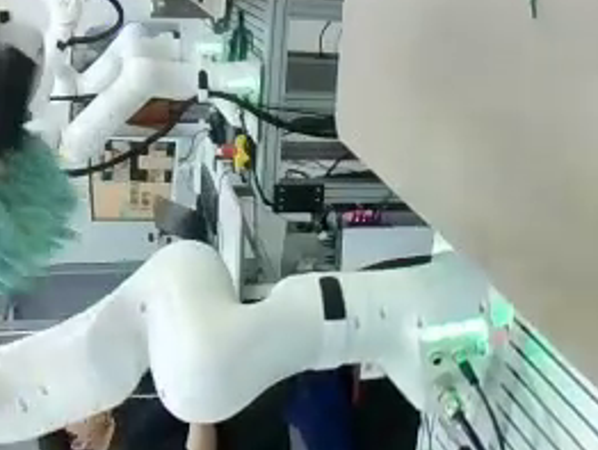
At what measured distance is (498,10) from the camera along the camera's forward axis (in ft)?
2.137

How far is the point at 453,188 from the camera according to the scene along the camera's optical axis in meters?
0.742

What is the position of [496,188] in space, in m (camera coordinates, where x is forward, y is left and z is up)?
(0.664, -0.160, 0.030)

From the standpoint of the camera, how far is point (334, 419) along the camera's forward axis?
207.0 centimetres

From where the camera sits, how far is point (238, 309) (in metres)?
0.850

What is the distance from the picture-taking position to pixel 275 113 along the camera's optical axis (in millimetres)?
2104

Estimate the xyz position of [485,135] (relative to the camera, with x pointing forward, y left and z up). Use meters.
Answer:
(0.680, -0.154, 0.075)

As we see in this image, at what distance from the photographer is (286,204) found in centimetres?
221.7

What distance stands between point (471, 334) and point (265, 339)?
0.226 m

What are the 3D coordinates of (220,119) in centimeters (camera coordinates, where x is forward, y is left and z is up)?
(237.3, 23.0, 29.9)

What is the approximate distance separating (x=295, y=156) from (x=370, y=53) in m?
1.278

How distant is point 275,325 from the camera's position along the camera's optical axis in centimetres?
85.3

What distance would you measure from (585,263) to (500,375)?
36.3cm

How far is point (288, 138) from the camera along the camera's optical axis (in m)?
2.220

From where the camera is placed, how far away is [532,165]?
60.6 centimetres

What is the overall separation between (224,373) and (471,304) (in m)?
0.282
